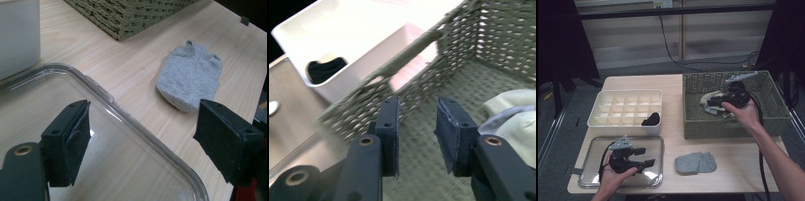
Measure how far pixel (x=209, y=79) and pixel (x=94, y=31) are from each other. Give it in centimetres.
16.8

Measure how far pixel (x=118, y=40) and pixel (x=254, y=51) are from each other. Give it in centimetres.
28.9

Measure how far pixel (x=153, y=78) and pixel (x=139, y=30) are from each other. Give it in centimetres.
9.0

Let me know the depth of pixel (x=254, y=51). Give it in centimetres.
36.9

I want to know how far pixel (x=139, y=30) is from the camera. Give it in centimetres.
27.2

